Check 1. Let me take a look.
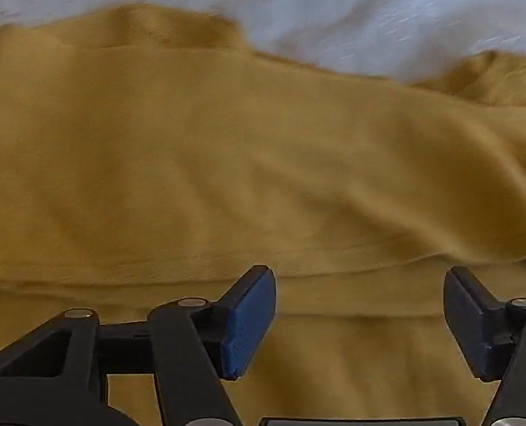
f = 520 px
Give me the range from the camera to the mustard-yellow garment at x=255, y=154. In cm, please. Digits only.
25.0
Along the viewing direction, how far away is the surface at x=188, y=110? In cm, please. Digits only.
25.4
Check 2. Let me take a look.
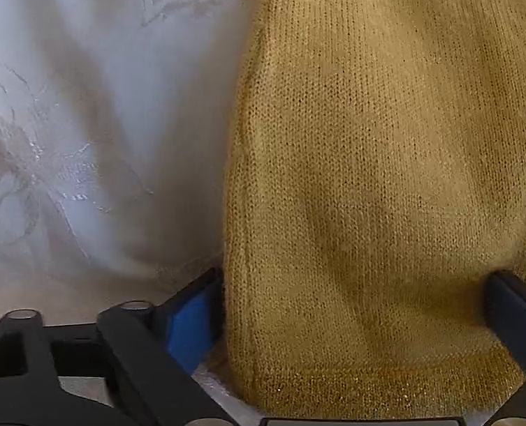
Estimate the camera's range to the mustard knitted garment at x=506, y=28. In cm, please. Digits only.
13.9
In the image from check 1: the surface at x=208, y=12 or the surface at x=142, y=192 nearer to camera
surface at x=142, y=192
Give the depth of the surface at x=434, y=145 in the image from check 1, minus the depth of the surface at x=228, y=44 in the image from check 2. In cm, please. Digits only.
12.8
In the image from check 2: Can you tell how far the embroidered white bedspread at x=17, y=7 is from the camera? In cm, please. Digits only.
15.1
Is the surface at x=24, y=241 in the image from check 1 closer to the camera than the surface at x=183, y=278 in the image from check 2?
no
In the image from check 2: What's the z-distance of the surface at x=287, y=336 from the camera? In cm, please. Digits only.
11.8
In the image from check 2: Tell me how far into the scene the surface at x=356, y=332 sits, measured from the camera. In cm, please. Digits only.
12.0
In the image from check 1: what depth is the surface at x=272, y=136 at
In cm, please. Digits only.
25.6
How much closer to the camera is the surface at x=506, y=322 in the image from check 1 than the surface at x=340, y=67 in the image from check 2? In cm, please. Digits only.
2.6
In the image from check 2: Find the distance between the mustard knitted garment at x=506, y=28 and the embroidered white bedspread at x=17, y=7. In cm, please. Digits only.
16.0
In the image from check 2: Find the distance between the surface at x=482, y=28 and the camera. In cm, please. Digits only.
14.0
